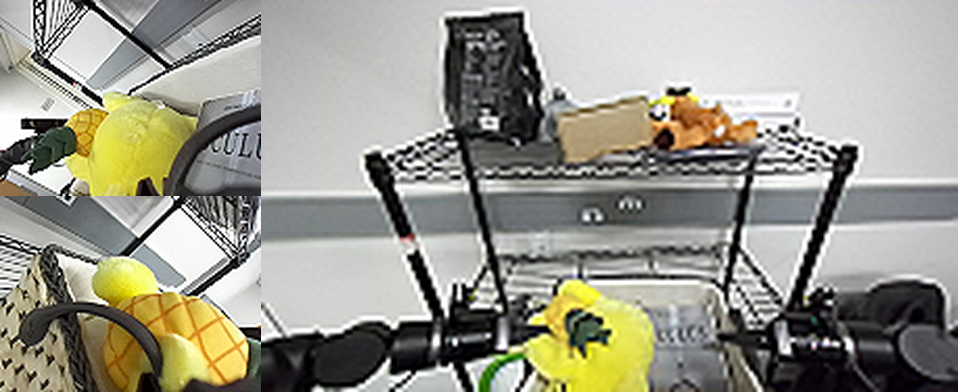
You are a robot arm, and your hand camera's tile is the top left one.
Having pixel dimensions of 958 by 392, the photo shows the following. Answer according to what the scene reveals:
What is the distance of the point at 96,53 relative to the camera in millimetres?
568

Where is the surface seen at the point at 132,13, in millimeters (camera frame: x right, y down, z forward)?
(4, -171, 371)

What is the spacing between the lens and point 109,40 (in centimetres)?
48.3

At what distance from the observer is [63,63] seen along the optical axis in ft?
2.533

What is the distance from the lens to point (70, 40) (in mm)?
588

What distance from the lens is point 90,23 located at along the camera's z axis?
0.464 meters

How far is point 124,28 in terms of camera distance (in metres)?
0.415

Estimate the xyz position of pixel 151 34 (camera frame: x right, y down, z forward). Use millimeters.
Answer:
(44, -136, 392)

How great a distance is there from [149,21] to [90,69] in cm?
37.2

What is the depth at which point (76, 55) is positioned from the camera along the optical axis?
65.3 cm

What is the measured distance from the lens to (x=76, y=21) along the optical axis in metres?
0.487

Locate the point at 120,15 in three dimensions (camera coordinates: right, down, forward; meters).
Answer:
(-0.023, -0.177, 0.391)

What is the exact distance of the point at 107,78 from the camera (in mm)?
679
